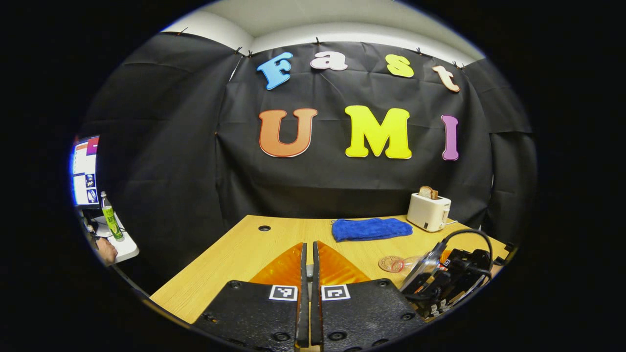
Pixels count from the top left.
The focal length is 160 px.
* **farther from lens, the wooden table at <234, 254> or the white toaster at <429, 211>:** The white toaster
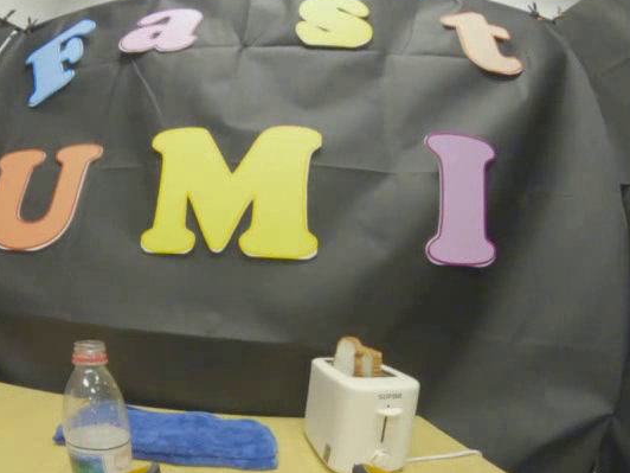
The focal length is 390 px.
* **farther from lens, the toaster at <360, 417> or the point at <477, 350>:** The point at <477, 350>
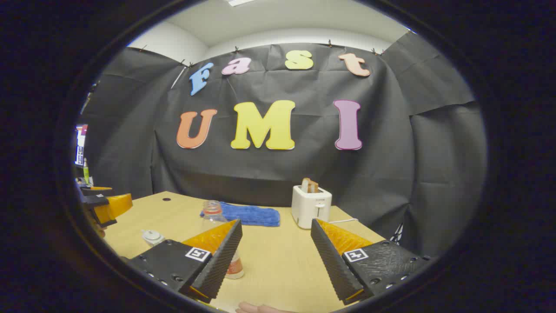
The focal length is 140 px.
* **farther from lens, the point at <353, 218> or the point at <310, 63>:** The point at <310, 63>
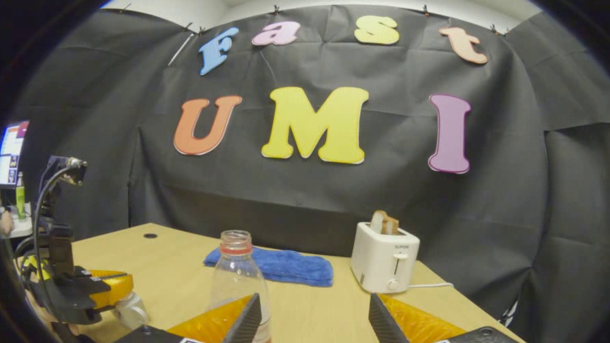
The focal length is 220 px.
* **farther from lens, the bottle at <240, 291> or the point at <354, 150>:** The point at <354, 150>
